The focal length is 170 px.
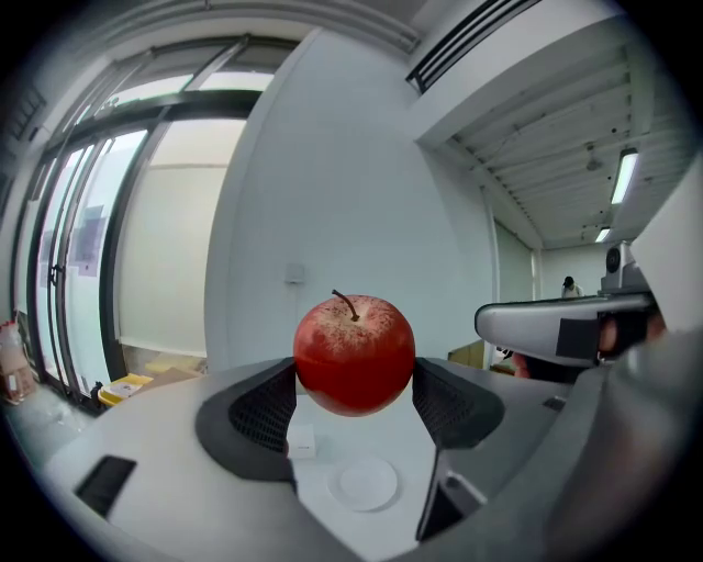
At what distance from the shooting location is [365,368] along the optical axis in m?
0.067

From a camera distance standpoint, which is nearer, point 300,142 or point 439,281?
point 300,142

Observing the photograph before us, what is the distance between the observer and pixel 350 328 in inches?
2.96

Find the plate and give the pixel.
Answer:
[366,483]

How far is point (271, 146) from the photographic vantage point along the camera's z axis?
641 millimetres

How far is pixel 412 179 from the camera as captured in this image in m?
1.005

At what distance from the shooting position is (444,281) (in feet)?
3.516

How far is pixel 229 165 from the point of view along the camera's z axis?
0.550 m

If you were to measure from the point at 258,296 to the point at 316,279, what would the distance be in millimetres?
258

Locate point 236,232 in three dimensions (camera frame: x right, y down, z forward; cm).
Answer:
(-48.4, -19.5, 58.9)

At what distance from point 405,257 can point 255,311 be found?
816 mm

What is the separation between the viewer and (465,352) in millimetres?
1127

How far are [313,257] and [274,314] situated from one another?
299 mm

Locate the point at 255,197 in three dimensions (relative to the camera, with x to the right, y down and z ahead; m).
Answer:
(-0.430, -0.360, 0.619)

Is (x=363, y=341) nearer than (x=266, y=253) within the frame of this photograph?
Yes

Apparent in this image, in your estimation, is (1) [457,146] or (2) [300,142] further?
(1) [457,146]

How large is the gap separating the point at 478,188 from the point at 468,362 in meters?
1.829

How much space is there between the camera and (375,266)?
0.846 m
